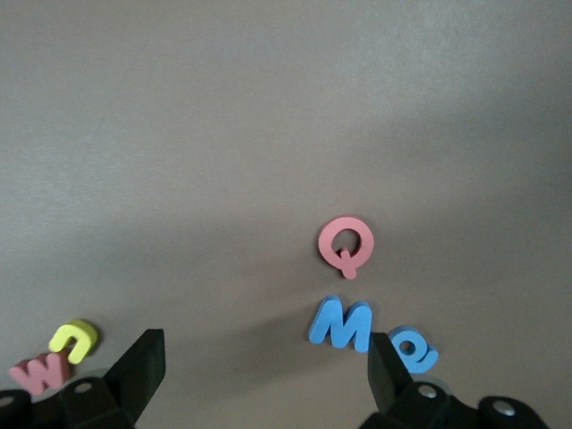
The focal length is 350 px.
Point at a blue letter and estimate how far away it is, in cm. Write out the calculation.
Position in the image: (328, 319)
Edges: (315, 317), (370, 328)
Apparent size = sqrt((370 - 315)^2 + (328 - 317)^2) = 56 px
True size: about 3.5 cm
Distance = focal length * true size / apparent size = 350 * 3.5 / 56 = 21.9 cm
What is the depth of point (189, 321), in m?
0.22
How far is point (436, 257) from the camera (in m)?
0.21
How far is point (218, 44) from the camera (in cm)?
19.3
